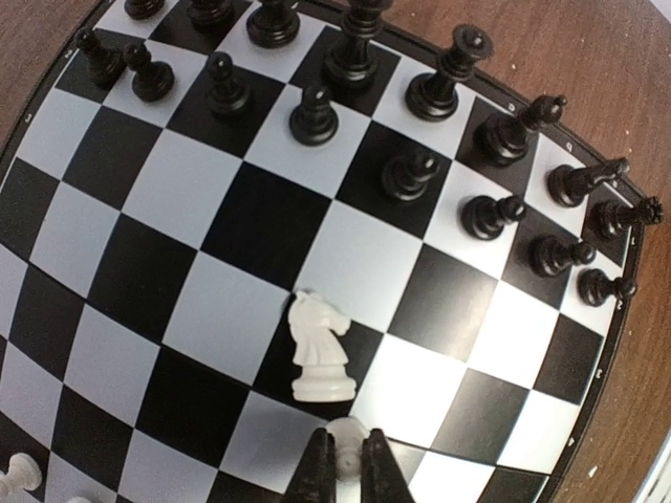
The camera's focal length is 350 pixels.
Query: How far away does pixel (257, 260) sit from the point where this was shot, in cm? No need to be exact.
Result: about 10 centimeters
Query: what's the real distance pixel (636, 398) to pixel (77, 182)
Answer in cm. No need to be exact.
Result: about 28 centimeters
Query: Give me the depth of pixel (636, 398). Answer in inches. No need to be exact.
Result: about 6 inches
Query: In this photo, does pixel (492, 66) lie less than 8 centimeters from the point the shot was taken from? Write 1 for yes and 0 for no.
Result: 0
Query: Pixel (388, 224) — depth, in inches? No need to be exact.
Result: about 4 inches
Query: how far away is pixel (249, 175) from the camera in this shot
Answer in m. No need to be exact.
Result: about 0.11 meters
